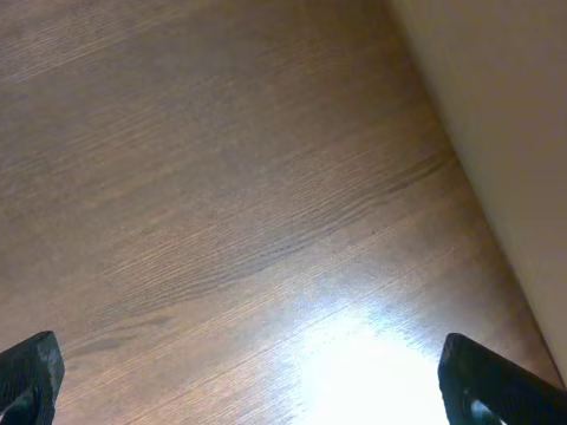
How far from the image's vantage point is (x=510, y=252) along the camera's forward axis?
468 millimetres

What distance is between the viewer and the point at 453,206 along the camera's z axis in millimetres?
460

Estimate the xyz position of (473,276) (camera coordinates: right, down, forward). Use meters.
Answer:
(0.220, 0.075, 0.464)

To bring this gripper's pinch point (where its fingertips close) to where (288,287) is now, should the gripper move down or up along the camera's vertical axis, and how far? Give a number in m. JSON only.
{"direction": "down", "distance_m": 0.045}

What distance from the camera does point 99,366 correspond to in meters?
0.360

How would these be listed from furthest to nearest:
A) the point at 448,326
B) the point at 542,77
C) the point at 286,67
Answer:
1. the point at 448,326
2. the point at 286,67
3. the point at 542,77

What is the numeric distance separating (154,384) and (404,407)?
0.275 metres

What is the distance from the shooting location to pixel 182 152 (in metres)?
0.386

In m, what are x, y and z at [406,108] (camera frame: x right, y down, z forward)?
(0.140, -0.119, 0.449)

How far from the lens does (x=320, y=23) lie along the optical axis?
0.428m

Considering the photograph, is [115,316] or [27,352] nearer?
[27,352]

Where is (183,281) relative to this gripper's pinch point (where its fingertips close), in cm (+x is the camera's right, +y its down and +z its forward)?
(-9.3, 3.6, 28.7)

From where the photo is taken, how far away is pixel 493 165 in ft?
1.409

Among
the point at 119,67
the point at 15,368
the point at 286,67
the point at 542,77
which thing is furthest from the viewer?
the point at 286,67

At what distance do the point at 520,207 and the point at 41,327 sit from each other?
1.642 ft

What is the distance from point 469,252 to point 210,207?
0.304 meters

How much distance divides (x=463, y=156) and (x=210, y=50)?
0.309m

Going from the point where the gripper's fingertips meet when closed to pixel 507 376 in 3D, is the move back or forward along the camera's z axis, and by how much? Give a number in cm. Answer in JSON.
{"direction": "back", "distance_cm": 1.9}

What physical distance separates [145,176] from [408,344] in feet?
1.113

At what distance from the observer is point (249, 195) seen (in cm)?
40.1

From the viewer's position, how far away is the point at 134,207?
14.67 inches

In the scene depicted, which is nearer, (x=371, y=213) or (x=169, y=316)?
(x=169, y=316)

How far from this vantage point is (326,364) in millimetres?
417

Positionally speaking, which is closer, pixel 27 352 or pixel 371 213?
pixel 27 352

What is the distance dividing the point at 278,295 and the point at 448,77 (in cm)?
29.8

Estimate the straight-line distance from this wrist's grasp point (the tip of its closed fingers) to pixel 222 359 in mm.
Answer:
322

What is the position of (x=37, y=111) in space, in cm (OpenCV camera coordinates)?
(-24.1, -9.9, 35.4)
